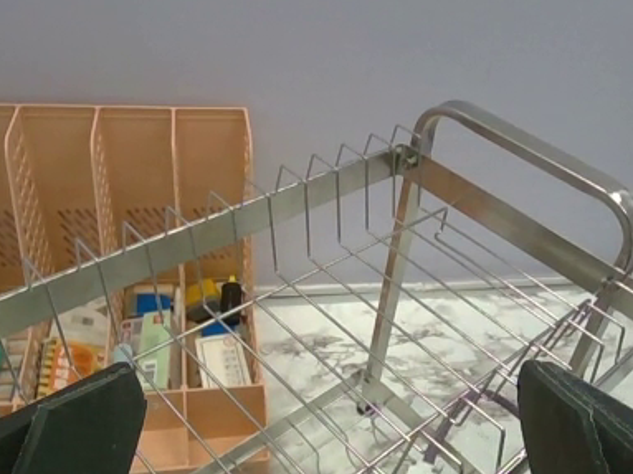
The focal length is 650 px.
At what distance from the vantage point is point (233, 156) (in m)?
0.803

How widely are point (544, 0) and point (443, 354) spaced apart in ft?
1.489

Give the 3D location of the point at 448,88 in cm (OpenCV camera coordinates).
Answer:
(16.3, -18.2, 80.5)

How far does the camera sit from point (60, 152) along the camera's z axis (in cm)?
76.5

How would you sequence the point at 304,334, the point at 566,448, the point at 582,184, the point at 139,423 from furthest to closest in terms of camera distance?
the point at 304,334 > the point at 582,184 > the point at 139,423 > the point at 566,448

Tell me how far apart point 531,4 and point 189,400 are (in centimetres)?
58.6

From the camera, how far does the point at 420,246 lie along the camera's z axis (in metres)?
0.948

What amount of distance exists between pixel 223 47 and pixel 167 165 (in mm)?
157

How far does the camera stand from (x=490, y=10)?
29.63 inches

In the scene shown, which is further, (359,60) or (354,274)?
(354,274)

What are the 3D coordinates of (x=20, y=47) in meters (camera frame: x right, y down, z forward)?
(-0.305, -0.195, 0.708)

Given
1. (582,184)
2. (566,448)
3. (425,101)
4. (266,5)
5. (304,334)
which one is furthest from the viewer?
(304,334)

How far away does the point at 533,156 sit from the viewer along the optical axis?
1.466 ft

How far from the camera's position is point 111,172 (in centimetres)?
79.0

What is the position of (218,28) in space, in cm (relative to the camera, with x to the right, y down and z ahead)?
(-10.3, -22.2, 72.5)

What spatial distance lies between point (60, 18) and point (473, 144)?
1.660 ft

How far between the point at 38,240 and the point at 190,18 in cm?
31.2

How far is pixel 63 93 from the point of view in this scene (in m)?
0.743

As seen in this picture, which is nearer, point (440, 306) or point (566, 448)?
point (566, 448)

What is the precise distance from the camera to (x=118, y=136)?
0.765m

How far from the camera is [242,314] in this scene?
81.5cm

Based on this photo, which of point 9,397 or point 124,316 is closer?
point 9,397

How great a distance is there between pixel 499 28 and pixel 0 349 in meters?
0.707
